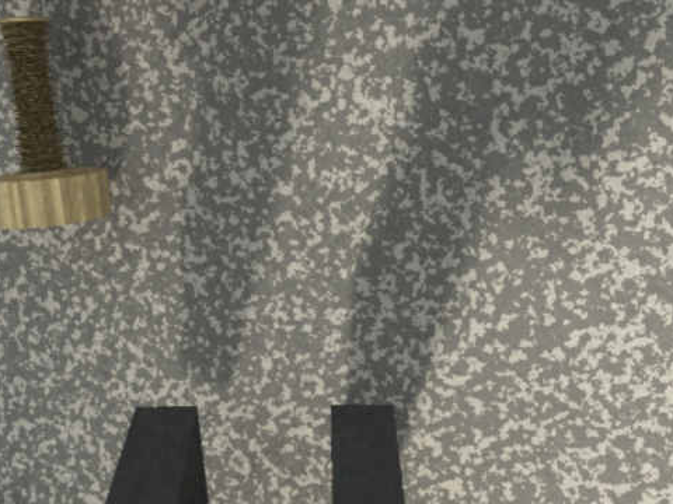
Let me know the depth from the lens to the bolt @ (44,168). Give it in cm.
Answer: Depth: 11.9 centimetres.
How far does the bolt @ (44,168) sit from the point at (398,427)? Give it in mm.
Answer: I'd say 68 millimetres.
